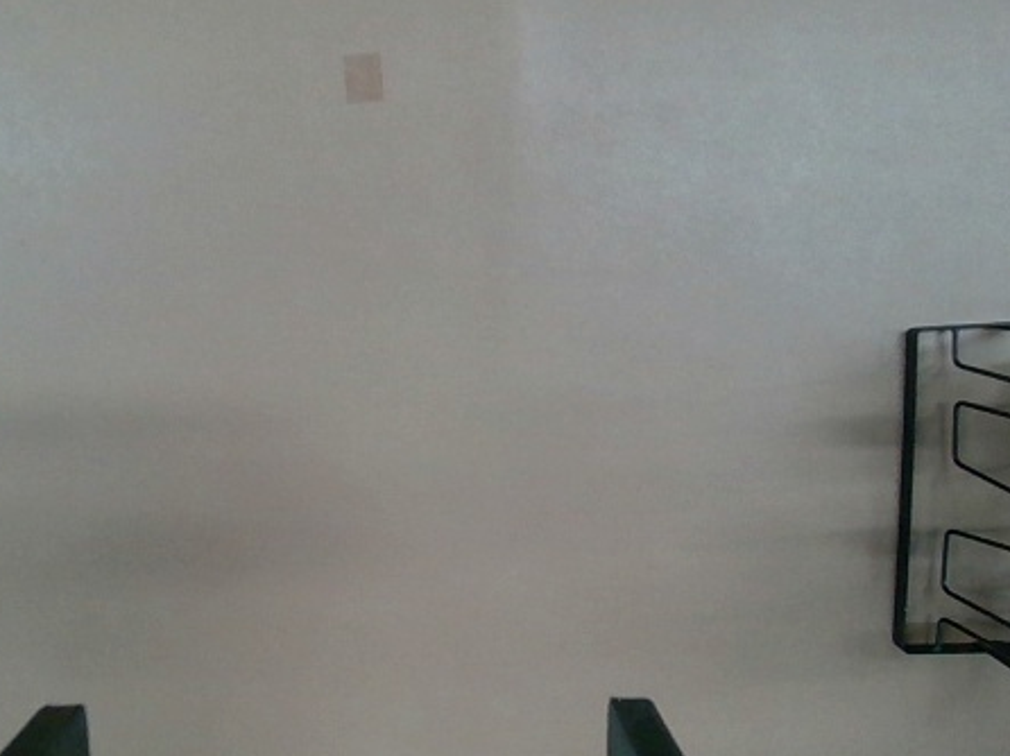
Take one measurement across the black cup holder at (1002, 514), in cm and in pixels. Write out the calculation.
Actual size: about 22.8 cm
Opposite edges: (1008, 324), (1008, 666)
Size in pixels = 666 - 324 = 342 px
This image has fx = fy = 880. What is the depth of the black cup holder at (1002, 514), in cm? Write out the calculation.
Distance = focal length * actual size / size in pixels = 880 * 22.8 / 342 = 58.7 cm
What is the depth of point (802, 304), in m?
0.578
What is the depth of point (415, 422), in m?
0.597
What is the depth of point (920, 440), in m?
0.589
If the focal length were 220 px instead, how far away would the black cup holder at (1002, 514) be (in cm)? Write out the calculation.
Distance = focal length * actual size / size in pixels = 220 * 22.8 / 342 = 14.7 cm
